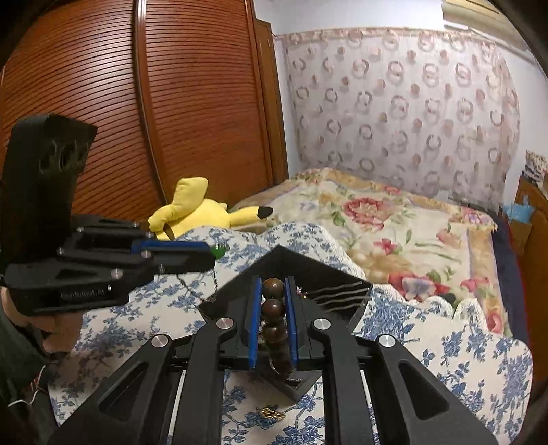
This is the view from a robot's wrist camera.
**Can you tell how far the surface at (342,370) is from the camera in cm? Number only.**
5.4

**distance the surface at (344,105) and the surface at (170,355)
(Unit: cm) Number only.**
210.8

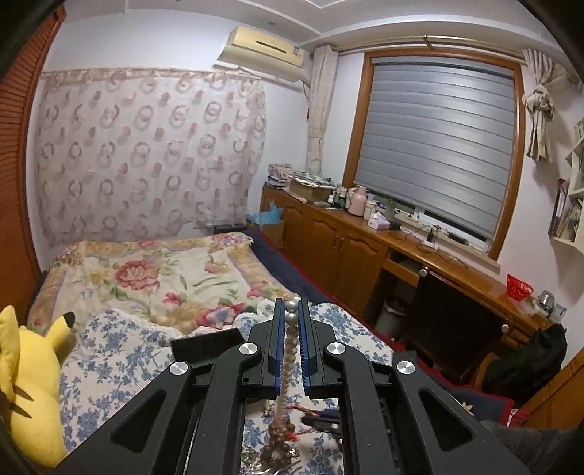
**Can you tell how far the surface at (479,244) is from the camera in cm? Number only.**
120.6

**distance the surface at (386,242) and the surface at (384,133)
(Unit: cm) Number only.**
105.9

